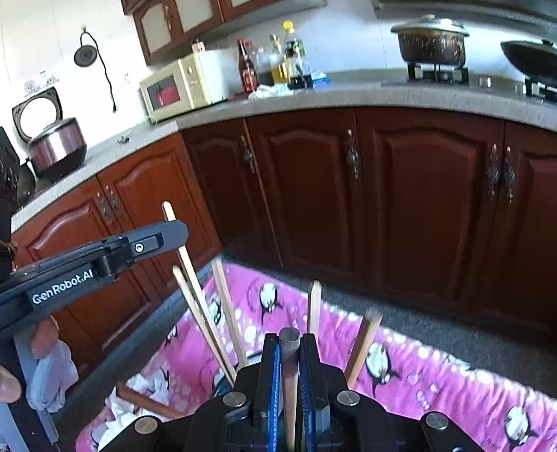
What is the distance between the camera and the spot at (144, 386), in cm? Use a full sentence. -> The spot at (144, 386) lies at roughly 35 centimeters from the camera.
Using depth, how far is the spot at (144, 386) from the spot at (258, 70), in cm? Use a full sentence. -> A straight line from the spot at (144, 386) to the spot at (258, 70) would be 124 centimeters long.
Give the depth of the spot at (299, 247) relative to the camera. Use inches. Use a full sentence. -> The spot at (299, 247) sits 46 inches from the camera.
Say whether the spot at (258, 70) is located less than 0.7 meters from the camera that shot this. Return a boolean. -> false
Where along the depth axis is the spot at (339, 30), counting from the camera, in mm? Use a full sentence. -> From the lens, the spot at (339, 30) is about 1075 millimeters away.
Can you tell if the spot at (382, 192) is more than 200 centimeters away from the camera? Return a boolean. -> false
